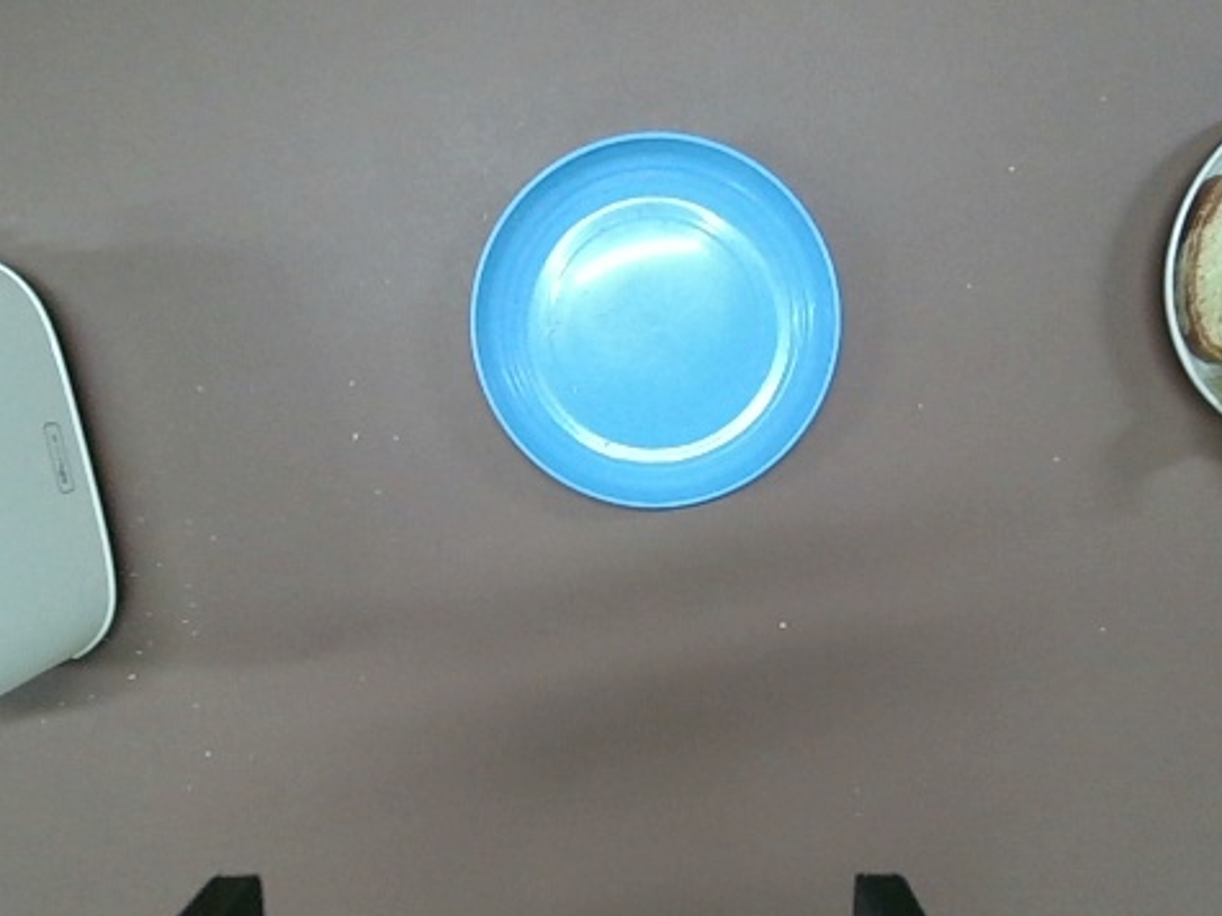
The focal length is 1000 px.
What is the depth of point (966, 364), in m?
0.57
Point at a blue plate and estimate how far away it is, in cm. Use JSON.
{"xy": [654, 333], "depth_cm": 55.5}
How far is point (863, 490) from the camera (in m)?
0.58
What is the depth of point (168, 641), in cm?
58.8
